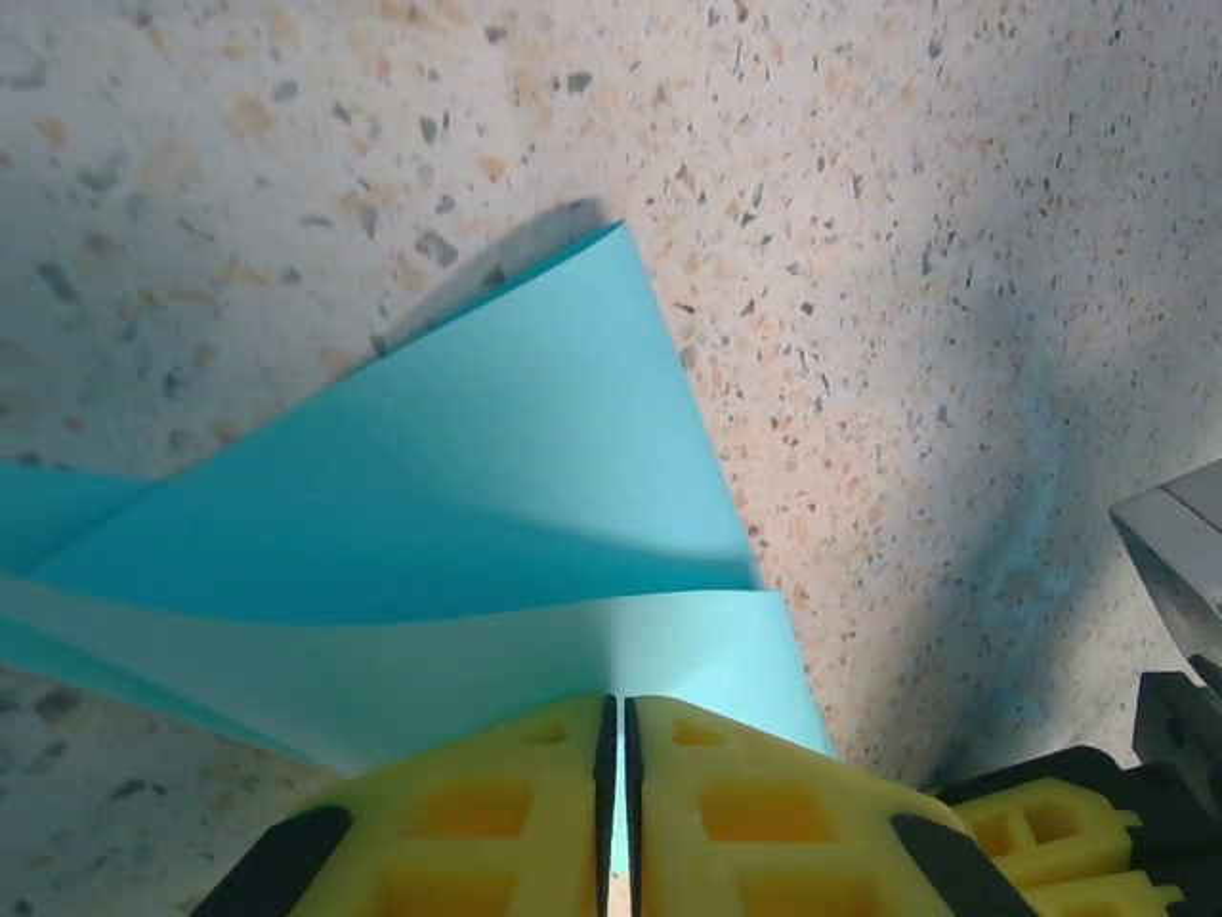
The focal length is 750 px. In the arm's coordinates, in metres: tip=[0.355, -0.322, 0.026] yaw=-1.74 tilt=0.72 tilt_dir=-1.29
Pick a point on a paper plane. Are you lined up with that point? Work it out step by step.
Paper plane: pixel (478, 516)
Spot straight below the gripper: (578, 700)
Gap right in the picture ≈ -0.012 m
Gap up in the picture ≈ 0.027 m
Picture right, in the arm's axes = (cos(yaw), sin(yaw)) = (cos(-1.74), sin(-1.74)) = (-0.168, -0.986)
Picture up, in the arm's axes = (-sin(yaw), cos(yaw)) = (0.986, -0.168)
Move = gap right * picture right + gap up * picture up = -0.012 * (-0.168, -0.986) + 0.027 * (0.986, -0.168) = (0.029, 0.007) m
Target = tip + move = (0.355, -0.322) + (0.029, 0.007) = (0.384, -0.315) m
Distance to move = sqrt(0.029^2 + 0.007^2) = 0.030 m
Lined up (within 0.02 m)? 0.030 >= 0.02, so no
